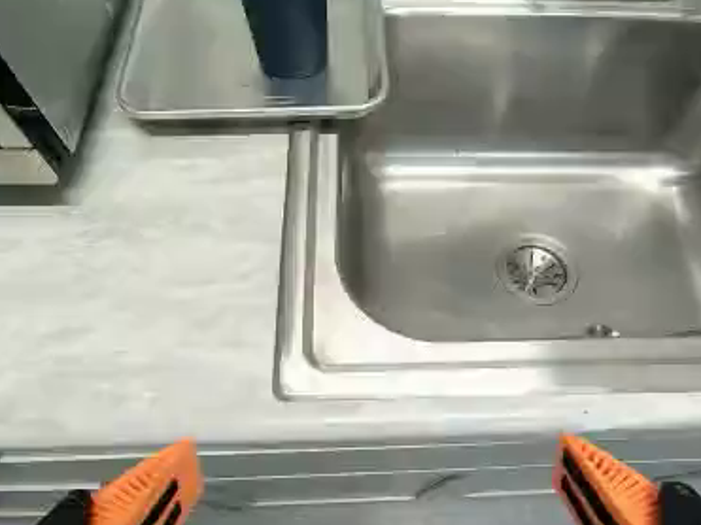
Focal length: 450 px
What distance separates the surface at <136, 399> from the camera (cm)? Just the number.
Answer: 31.4
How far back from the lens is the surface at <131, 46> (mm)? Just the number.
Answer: 480
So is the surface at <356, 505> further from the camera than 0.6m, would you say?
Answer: Yes
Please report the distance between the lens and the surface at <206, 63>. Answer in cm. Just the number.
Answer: 49.7
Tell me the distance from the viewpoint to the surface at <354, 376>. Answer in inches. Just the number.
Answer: 12.5
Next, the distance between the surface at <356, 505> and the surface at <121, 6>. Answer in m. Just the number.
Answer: 1.011
